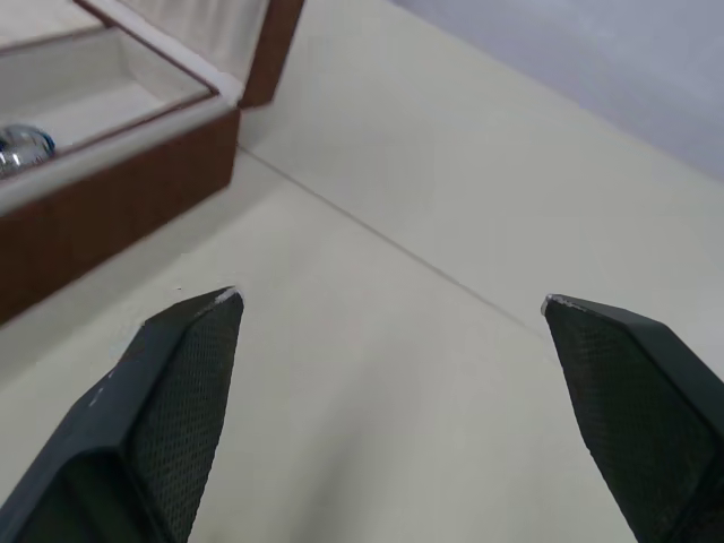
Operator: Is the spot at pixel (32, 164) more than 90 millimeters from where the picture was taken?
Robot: Yep.
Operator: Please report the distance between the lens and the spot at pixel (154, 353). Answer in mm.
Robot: 65
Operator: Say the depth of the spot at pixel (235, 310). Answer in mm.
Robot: 98
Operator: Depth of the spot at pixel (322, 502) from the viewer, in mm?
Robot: 161
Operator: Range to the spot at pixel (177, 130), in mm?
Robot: 197
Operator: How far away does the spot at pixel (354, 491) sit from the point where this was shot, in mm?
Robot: 168
